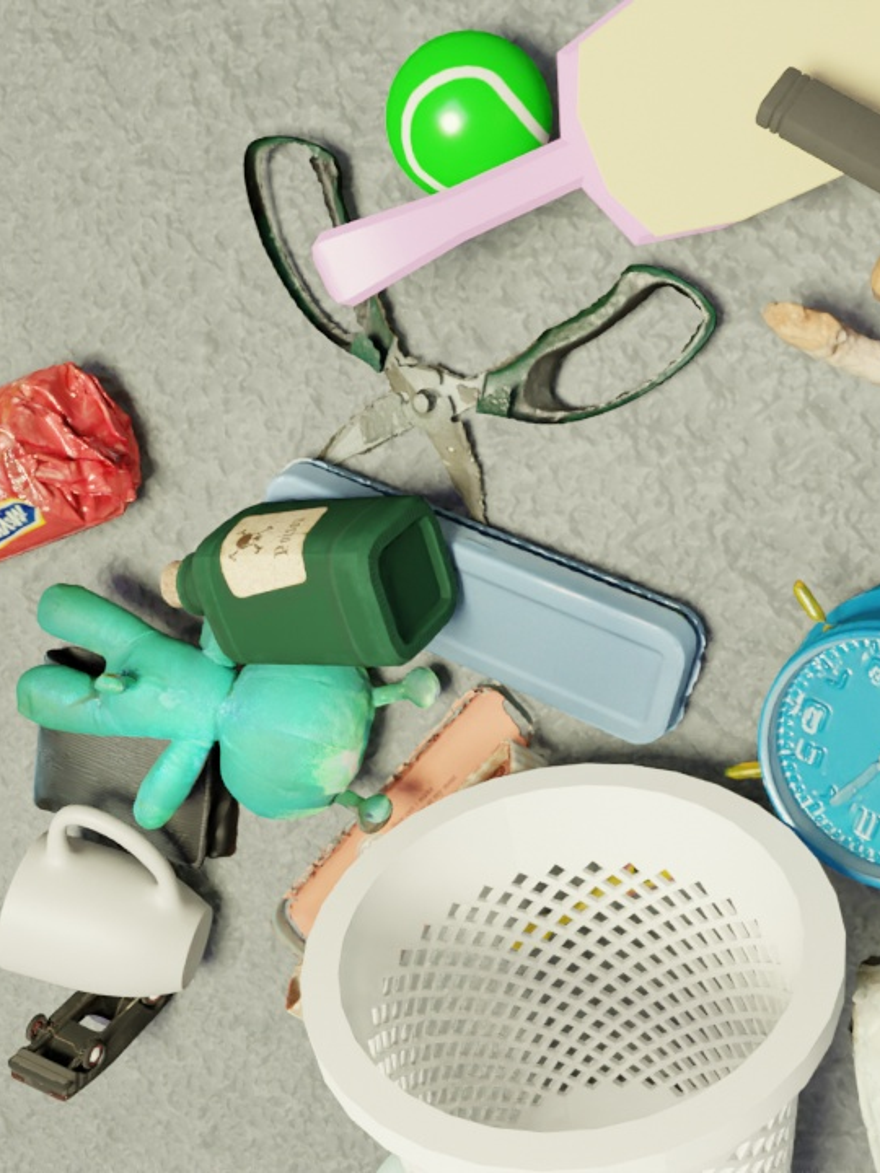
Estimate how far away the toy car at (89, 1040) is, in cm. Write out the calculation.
Opposite edges: (58, 1099), (162, 996)
Actual size ≈ 7.5 cm
Size in the image = √((162 - 58)² + (1099 - 996)²) = 146 px
Focal length ≈ 1500 px
Distance from the camera = focal length · actual size / size in the image = 1500 · 7.5 / 146 = 77.1 cm
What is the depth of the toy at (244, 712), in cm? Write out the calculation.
Opposite edges: (38, 606), (436, 699)
Actual size ≈ 18.7 cm
Size in the image = √((436 - 38)² + (699 - 606)²) = 409 px
Distance from the camera = focal length · actual size / size in the image = 1500 · 18.7 / 409 = 68.6 cm
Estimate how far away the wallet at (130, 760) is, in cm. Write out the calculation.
Opposite edges: (37, 731), (240, 813)
Actual size ≈ 10.9 cm
Size in the image = √((240 - 37)² + (813 - 731)²) = 219 px
Distance from the camera = focal length · actual size / size in the image = 1500 · 10.9 / 219 = 74.7 cm
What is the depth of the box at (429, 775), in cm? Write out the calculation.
Opposite edges: (534, 728), (287, 982)
Actual size ≈ 16.4 cm
Size in the image = √((534 - 287)² + (982 - 728)²) = 354 px
Distance from the camera = focal length · actual size / size in the image = 1500 · 16.4 / 354 = 69.5 cm
